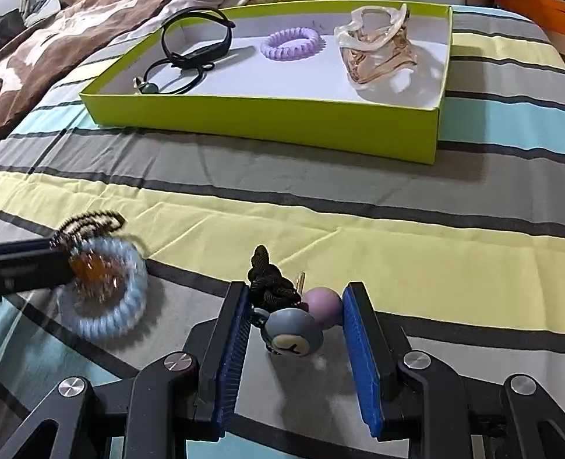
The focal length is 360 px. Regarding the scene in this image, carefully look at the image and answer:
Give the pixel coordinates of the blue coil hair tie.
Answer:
(110, 320)

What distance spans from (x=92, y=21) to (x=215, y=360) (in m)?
1.177

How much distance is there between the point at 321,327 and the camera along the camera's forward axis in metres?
0.111

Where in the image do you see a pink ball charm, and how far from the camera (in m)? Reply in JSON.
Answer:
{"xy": [325, 307], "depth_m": 0.113}

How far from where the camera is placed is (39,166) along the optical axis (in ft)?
0.859

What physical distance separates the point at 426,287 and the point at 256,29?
28.3 cm

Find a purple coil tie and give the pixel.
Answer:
(293, 41)

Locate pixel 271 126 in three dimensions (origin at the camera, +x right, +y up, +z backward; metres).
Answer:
(-0.006, 0.056, -0.190)

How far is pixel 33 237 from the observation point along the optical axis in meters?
0.208

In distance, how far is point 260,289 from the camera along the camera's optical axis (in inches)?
4.77

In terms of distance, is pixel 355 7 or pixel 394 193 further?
pixel 355 7

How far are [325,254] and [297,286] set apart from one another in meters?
0.020

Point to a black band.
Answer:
(197, 40)

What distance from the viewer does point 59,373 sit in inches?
5.60

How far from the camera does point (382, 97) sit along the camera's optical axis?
0.673ft

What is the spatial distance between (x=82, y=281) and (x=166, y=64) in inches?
9.64

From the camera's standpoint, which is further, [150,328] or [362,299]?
[150,328]

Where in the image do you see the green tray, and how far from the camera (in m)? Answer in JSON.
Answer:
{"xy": [261, 119], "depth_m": 0.188}

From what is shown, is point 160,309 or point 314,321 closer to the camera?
point 314,321

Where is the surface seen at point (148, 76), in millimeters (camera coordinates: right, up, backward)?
(-130, 145, -306)

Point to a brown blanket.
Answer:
(63, 34)

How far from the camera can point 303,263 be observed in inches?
5.94

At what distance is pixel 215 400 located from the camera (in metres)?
0.072
